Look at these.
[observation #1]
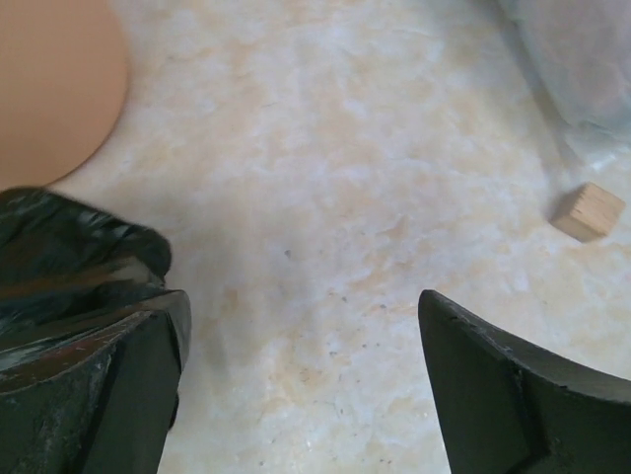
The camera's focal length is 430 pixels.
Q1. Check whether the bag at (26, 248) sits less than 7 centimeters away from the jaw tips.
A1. no

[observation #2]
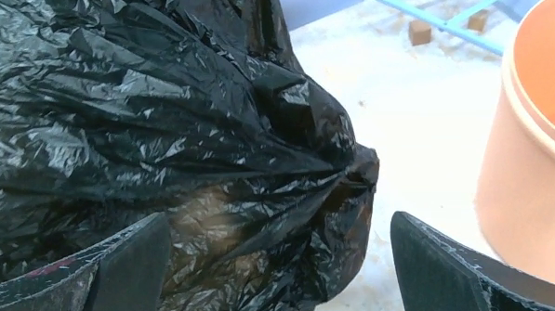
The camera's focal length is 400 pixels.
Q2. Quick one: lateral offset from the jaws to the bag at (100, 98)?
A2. 6.8 centimeters to the left

